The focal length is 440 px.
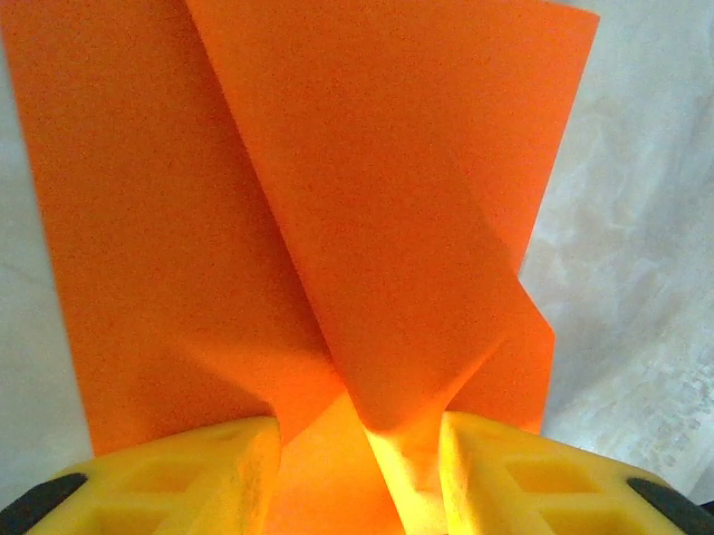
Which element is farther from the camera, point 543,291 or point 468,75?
point 543,291

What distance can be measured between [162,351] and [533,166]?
0.288 feet

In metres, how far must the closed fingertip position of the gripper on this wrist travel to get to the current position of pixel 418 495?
0.023

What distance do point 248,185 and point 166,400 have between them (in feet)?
0.128

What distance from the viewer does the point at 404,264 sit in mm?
79

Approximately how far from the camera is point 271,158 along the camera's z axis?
0.065 metres

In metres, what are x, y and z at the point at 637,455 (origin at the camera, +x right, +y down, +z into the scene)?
(0.189, 0.121, 0.285)

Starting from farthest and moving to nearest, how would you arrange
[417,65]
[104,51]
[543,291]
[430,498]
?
[543,291] → [430,498] → [417,65] → [104,51]

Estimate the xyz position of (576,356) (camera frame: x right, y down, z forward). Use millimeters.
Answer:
(85, 32, 163)

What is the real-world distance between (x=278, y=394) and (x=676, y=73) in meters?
0.137

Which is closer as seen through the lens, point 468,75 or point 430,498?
point 468,75

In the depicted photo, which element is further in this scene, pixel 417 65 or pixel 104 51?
pixel 417 65

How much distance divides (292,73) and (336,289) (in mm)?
35

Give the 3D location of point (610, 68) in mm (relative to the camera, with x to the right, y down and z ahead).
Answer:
(63, -49, 104)

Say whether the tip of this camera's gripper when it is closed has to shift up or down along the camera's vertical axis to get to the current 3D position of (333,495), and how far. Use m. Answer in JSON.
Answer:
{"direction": "down", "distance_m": 0.022}

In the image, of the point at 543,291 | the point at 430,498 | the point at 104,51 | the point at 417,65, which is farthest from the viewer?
the point at 543,291

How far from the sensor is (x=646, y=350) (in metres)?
0.207

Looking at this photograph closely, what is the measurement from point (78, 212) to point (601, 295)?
159 millimetres

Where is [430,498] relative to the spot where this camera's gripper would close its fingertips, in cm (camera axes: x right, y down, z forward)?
(1.8, 1.9, 0.8)

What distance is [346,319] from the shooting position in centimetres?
7.9

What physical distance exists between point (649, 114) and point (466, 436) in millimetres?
108

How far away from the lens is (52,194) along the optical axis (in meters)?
0.054

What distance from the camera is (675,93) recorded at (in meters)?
0.125

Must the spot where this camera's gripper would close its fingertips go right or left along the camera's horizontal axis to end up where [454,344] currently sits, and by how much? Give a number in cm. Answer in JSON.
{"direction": "right", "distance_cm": 2.0}

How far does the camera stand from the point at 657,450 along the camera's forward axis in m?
0.315

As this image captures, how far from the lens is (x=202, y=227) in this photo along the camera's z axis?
0.066m

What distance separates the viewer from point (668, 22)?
110 millimetres
